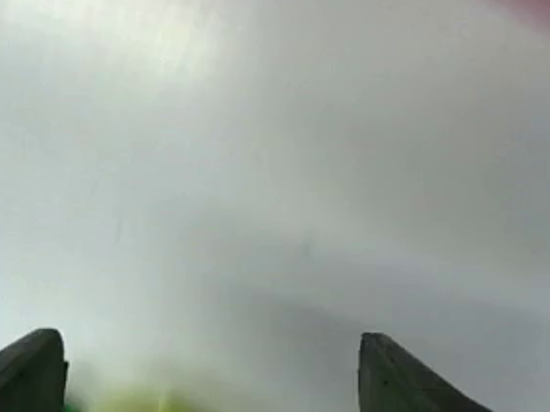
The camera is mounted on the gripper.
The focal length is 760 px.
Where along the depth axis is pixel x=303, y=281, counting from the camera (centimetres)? 24.1 centimetres
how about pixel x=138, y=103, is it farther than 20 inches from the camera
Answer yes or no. no
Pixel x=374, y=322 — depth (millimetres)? 243 millimetres
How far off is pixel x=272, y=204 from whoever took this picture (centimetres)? 23.8 centimetres
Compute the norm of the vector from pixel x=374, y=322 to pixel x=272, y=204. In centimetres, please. 5.0 centimetres
